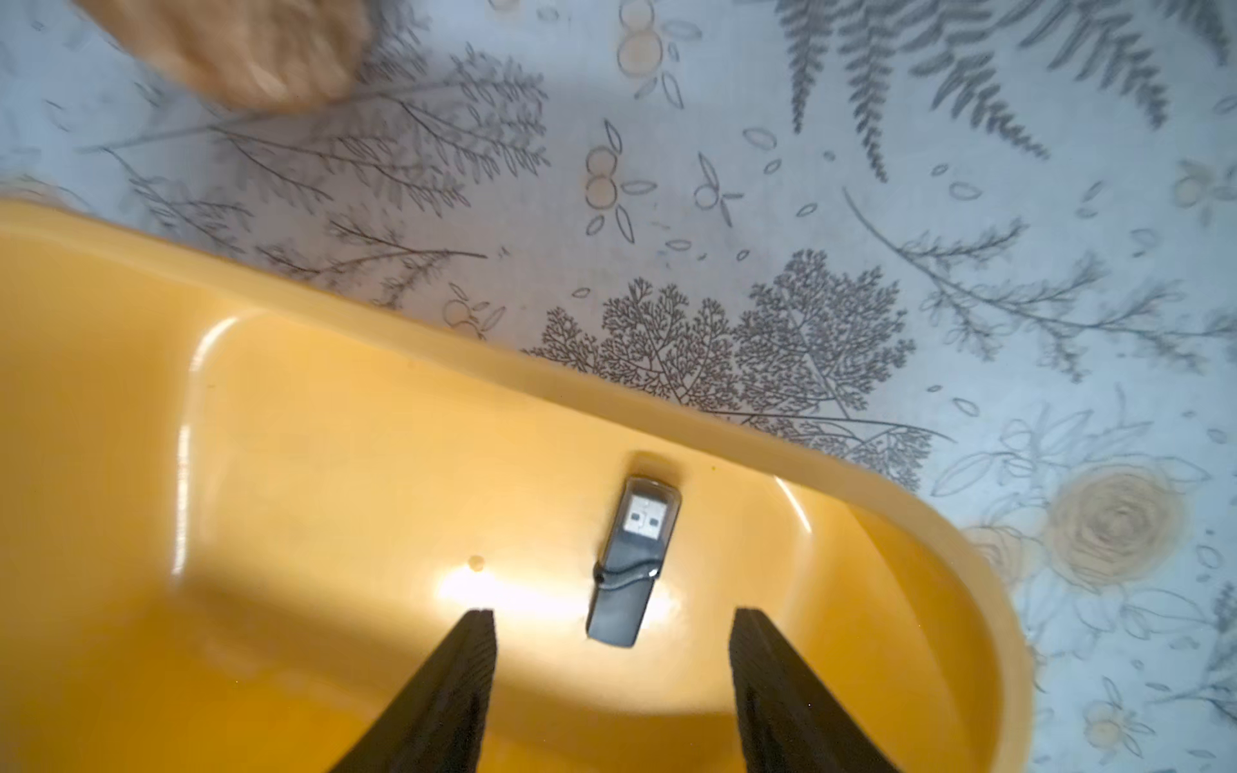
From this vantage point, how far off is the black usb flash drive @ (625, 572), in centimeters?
14cm
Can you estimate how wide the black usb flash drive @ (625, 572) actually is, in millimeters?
19mm
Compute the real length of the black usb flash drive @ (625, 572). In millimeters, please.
55mm
